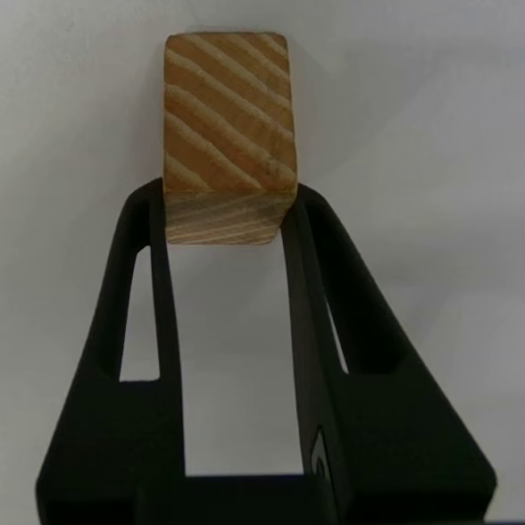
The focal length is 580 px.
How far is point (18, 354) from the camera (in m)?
0.167
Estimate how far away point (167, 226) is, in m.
0.119
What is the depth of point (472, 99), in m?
0.119
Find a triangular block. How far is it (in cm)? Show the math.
Position in the image: (229, 130)
Opposite edges: (163, 138), (295, 138)
Apparent size = 295 - 163 = 132 px
Actual size ≈ 2.4 cm
Distance from the camera = focal length · actual size / apparent size = 580 · 2.4 / 132 = 10.5 cm
